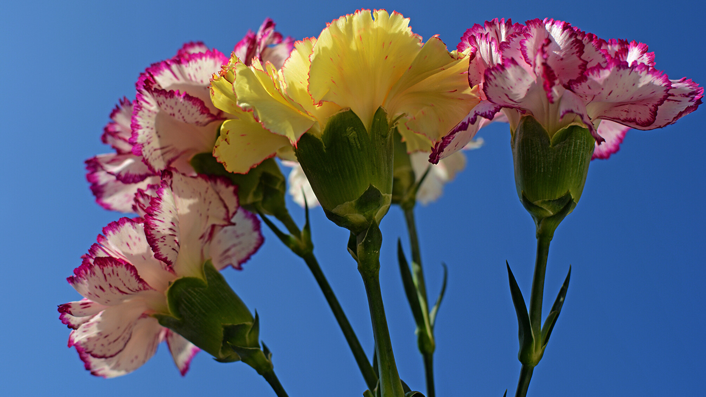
Query: The length of the green calyx at 350,168 is what in centimeters? Digits only.
Result: 2.8
Query: How much is the width of the green calyx at 350,168 in centimeters? Digits only.
Result: 1.9
Query: Not the length, the width: how wide is the ruffled petal at 362,60 in centimeters? Digits only.
Result: 2.7
